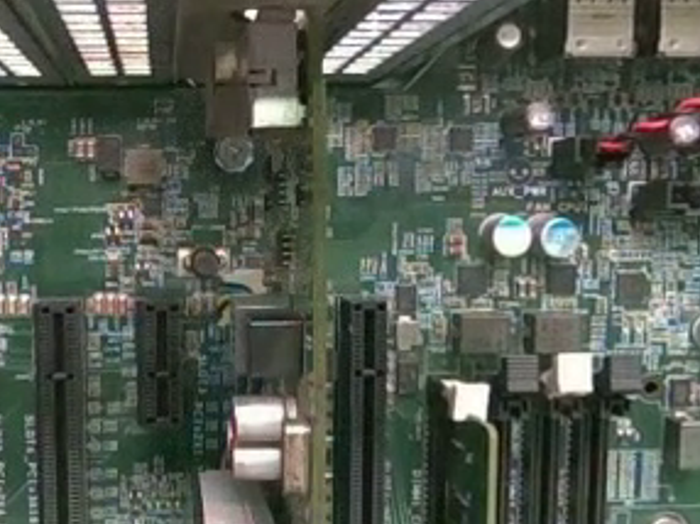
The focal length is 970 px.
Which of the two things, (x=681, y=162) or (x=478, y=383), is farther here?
(x=681, y=162)

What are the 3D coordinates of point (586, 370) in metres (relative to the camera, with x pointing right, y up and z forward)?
(0.044, -0.021, 0.194)

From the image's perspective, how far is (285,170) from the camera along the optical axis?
0.198m

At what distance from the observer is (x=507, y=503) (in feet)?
0.688

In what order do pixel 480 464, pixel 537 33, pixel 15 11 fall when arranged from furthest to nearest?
pixel 537 33 > pixel 480 464 > pixel 15 11

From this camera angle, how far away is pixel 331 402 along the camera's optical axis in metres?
0.199

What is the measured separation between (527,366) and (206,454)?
2.62 inches

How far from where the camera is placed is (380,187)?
0.667ft

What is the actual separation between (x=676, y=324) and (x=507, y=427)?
0.140 feet

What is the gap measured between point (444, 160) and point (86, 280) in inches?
3.05

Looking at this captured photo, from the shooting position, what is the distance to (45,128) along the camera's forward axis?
0.622 feet

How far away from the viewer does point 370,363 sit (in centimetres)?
19.7

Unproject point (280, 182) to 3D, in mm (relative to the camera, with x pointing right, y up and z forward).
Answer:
(-15, 16, 198)

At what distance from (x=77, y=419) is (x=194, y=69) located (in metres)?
0.075

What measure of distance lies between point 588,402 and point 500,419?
0.060ft

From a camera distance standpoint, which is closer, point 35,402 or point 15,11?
point 15,11

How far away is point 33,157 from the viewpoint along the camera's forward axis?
189mm

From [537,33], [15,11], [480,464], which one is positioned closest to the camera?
[15,11]

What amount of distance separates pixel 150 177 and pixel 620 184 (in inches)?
3.84

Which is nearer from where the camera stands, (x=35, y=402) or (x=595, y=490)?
(x=35, y=402)

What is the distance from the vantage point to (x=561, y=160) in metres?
0.208

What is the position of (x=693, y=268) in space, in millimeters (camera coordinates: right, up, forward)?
(71, -2, 217)

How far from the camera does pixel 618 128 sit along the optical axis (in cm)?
21.2
